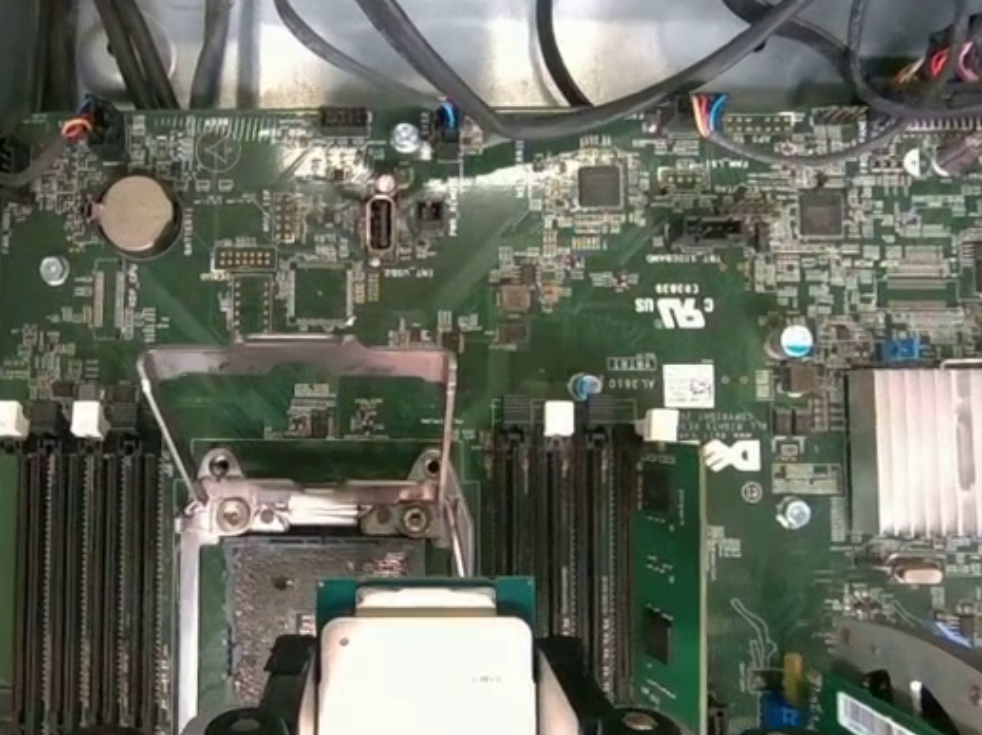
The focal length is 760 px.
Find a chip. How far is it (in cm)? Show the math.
Position in the image: (823, 207)
Opposite edges: (821, 188), (821, 236)
Apparent size = 236 - 188 = 48 px
Actual size: about 1.2 cm
Depth = focal length * actual size / apparent size = 760 * 1.2 / 48 = 19.0 cm
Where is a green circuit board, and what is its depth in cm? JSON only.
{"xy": [637, 259], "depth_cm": 19.8}
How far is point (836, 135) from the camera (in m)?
0.198
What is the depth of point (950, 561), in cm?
19.0
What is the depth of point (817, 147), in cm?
19.8
